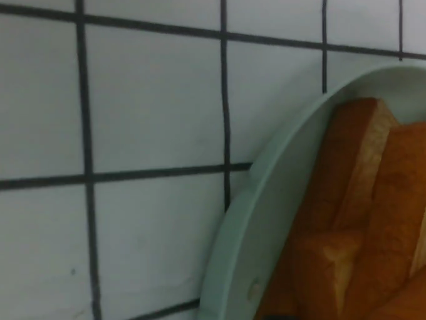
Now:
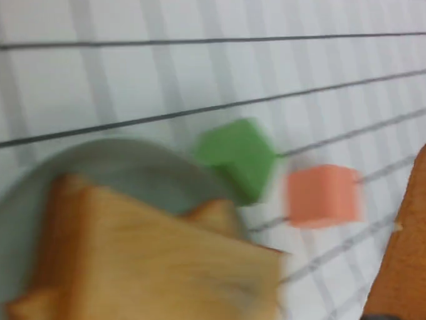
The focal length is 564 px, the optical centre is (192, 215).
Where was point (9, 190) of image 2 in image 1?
[320, 100]
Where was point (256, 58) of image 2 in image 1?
out of view
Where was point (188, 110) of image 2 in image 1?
out of view
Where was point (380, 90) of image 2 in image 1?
out of view
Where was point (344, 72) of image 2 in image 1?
out of view
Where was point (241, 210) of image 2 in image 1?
out of view
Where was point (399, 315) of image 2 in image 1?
on the gripper
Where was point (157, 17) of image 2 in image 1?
out of view
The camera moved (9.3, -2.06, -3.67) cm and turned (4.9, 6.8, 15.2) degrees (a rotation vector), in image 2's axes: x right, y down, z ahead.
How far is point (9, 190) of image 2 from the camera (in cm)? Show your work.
In image 1: (320, 100)
Lens distortion: small
Corrected for the turn = (320, 100) rotated by (-4.9, -6.8, -15.2) degrees = (223, 131)
Parallax in x = 223 - 9 = 214 px
Pixels from centre = 223 - 192 = 31 px
Depth = (focal length × move right - pixels from centre × move ahead) / parallax = (564 × 9.3 - 31 × (-3.67)) / 214 = (5245.2 - (-113.77)) / 214 = 5358.97 / 214 = 25.0 cm
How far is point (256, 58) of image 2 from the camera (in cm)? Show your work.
In image 1: out of view, so can't triangulate
Depth by eye ≈ 43.6 cm
